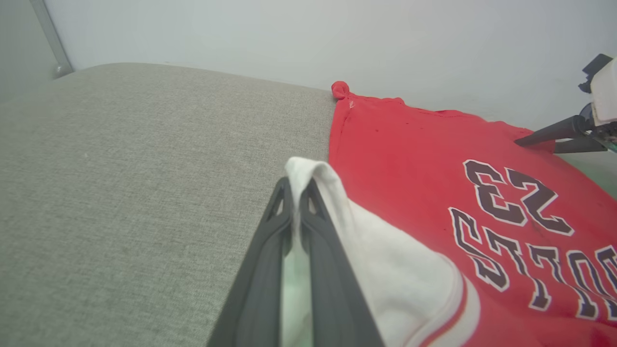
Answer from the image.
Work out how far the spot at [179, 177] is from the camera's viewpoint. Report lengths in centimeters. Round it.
It's 19 cm away.
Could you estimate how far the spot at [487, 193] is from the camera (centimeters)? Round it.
I'd say 23 cm.
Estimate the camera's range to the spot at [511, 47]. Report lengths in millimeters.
It's about 485 mm away.
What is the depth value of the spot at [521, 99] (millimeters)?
The camera is 554 mm from the spot at [521, 99].
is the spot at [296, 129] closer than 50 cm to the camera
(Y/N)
Y
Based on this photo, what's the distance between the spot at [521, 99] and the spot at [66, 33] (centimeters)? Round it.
Best guess: 112 cm.
